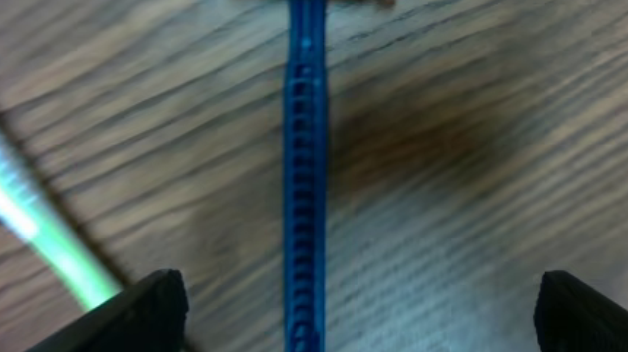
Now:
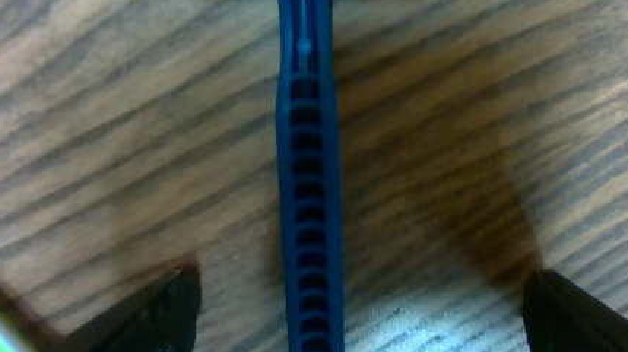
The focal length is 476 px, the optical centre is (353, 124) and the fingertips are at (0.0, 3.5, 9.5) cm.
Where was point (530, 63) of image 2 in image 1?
[463, 62]
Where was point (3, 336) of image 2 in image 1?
[75, 249]
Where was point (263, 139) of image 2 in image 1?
[274, 109]
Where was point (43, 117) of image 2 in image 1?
[117, 88]
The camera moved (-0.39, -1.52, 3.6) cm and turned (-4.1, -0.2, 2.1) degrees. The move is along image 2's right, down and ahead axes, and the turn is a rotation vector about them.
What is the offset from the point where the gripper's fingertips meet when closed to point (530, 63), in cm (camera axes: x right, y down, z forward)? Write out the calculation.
In image 1: (463, 62)
Lens distortion: small
Corrected for the turn = (463, 62) rotated by (4.1, 0.2, -2.1) degrees = (463, 23)
Parallax in x = 463 - 530 = -67 px
Pixels from centre = 463 - 353 = 110 px
Depth = (focal length * move right - pixels from centre * move ahead) / parallax = (476 * (-0.39) - 110 * 3.6) / (-67) = (-185.64 - 396) / (-67) = -581.64 / (-67) = 8.7 cm
Right of the camera = (x - centre x) * depth / focal length = (530 - 353) * 8.7 / 476 = 3.2 cm
Down from the camera = (y - centre y) * depth / focal length = (63 - 124) * 8.7 / 476 = -1.1 cm
From the fingertips = (right, down, depth) - fingertips = (3.2, -1.1, 8.7) - (0.0, 3.5, 9.5) = (3.2, -4.6, -0.8) cm
Between the fingers? no
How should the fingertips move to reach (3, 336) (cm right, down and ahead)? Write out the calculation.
In image 1: (75, 249)
Lens distortion: small
Corrected for the turn = (75, 249) rotated by (4.1, 0.2, -2.1) degrees = (86, 223)
Parallax in y = 223 - 336 = -113 px
Pixels from centre = 223 - 124 = 99 px
Depth = (focal length * move down - pixels from centre * move ahead) / parallax = (476 * (-1.52) - 99 * 3.6) / (-113) = (-723.52 - 356.4) / (-113) = -1079.92 / (-113) = 9.6 cm
Right of the camera = (x - centre x) * depth / focal length = (3 - 353) * 9.6 / 476 = -7.1 cm
Down from the camera = (y - centre y) * depth / focal length = (336 - 124) * 9.6 / 476 = 4.3 cm
From the fingertips = (right, down, depth) - fingertips = (-7.1, 4.3, 9.6) - (0.0, 3.5, 9.5) = (-7.1, 0.8, 0.1) cm
Between the fingers? no
